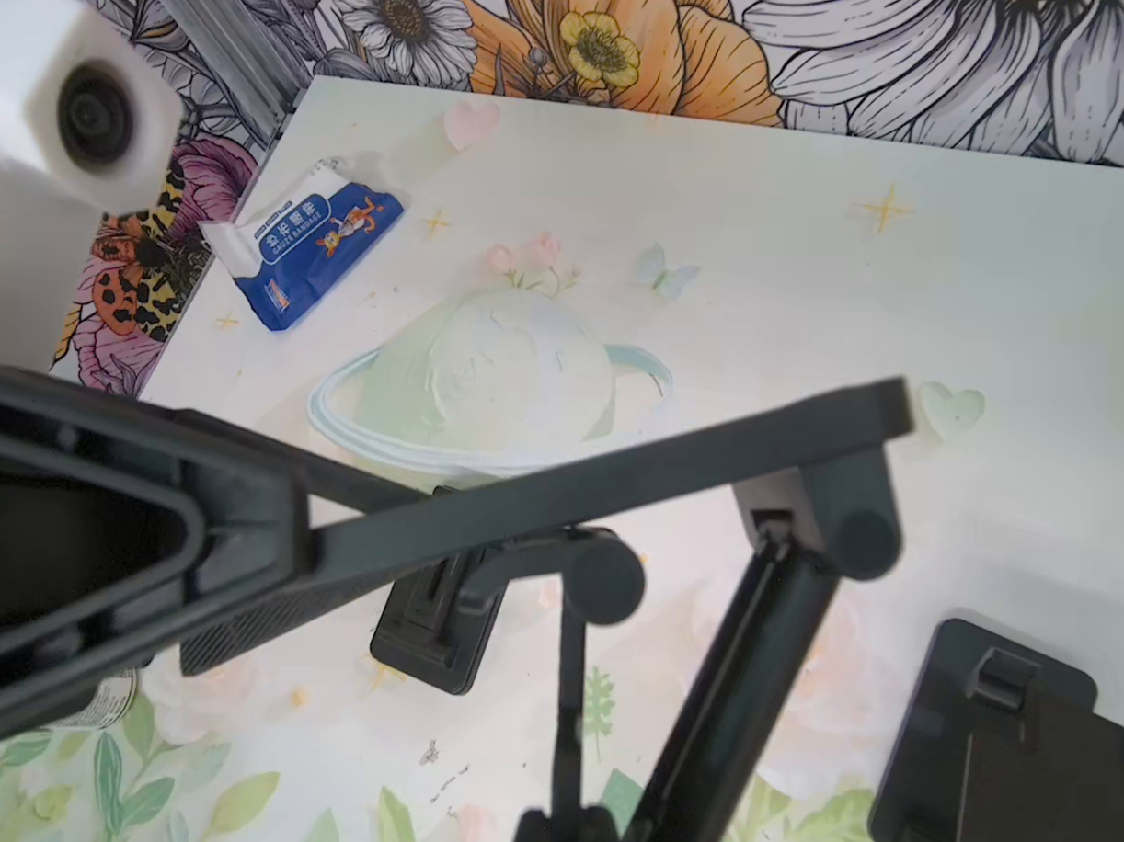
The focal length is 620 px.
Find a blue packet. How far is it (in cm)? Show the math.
Position in the image: (311, 240)
Endpoints: (236, 283), (376, 190)
Apparent size = √((376 − 236)² + (283 − 190)²) = 168 px
True size ≈ 12.8 cm
Distance from the camera = focal length × true size / apparent size = 620 × 12.8 / 168 = 47.2 cm
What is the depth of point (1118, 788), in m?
0.221
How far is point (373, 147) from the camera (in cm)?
53.2
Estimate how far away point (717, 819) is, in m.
0.079
